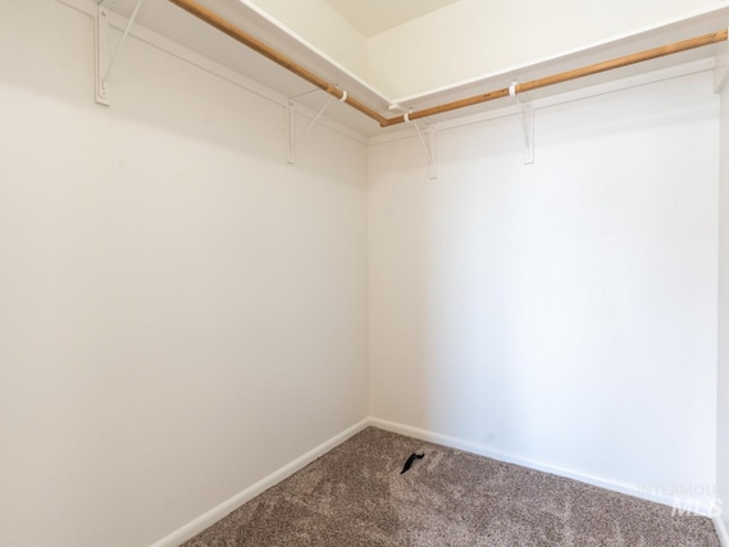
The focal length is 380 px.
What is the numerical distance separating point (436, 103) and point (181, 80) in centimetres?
138

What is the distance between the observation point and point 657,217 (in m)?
1.90

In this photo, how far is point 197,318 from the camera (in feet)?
5.53

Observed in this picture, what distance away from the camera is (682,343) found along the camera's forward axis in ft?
6.09

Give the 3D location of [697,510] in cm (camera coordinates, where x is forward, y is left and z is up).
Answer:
(184, -155, -111)

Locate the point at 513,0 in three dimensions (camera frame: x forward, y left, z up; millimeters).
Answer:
(2217, -845, 1559)

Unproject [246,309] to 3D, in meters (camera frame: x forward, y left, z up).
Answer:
(1.90, 0.59, -0.18)

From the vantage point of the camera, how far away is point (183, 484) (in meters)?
1.63

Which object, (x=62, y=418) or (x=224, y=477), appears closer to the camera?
(x=62, y=418)

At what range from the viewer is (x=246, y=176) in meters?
1.90

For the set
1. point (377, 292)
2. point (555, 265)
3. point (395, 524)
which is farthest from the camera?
point (377, 292)

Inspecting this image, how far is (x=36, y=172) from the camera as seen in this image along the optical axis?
3.97 ft

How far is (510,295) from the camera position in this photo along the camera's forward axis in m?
2.29

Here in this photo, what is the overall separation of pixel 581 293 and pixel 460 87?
50.0 inches

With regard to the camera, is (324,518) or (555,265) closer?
(324,518)

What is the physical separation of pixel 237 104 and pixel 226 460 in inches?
67.6

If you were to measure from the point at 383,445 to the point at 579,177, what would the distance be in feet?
6.49

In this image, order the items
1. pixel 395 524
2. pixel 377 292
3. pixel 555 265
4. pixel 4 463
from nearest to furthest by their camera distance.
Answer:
pixel 4 463
pixel 395 524
pixel 555 265
pixel 377 292

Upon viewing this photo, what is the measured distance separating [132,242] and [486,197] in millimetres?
1893

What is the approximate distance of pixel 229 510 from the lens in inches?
71.1

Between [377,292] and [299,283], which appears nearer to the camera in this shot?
[299,283]

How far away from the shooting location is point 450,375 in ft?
8.25

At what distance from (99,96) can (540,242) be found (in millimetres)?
2164
